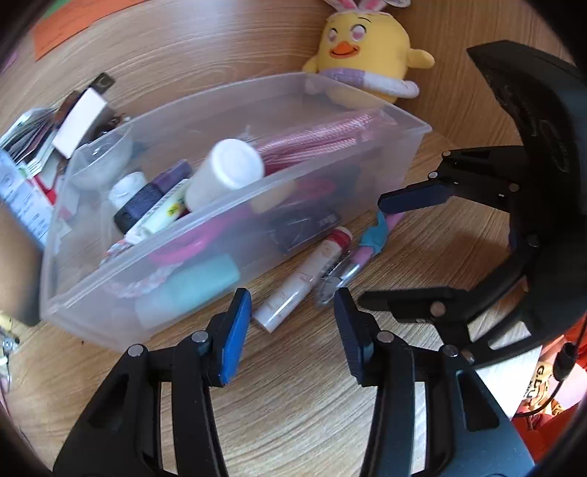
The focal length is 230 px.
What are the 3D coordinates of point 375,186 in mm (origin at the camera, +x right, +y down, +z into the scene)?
(59, -37, 152)

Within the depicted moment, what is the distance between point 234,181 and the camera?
0.095m

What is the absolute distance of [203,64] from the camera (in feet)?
0.742

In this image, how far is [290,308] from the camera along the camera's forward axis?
125mm

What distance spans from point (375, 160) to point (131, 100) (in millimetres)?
306

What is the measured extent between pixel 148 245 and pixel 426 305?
0.392 ft

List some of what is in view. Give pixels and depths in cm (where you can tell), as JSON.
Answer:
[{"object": "white carton", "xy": [81, 121]}, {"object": "teal ornament", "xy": [371, 239], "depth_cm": 15.0}, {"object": "yellow chick plush", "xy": [367, 48]}, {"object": "white bottle", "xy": [228, 173], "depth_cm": 9.4}, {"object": "clear plastic box", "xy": [404, 121]}, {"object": "red cap", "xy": [305, 279], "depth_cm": 13.3}]

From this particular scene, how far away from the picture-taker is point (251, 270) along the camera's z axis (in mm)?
133

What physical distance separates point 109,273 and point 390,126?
16.2 centimetres

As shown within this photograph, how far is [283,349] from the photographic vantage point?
0.384 feet

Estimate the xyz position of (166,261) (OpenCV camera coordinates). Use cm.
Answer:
(-5.0, 0.9, 7.8)

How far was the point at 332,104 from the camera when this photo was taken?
0.670ft

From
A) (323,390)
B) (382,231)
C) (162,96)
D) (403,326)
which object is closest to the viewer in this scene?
(323,390)

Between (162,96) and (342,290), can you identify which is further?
(162,96)

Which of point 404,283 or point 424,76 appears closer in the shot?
point 404,283

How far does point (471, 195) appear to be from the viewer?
11.0cm

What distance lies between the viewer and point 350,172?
11.5 cm
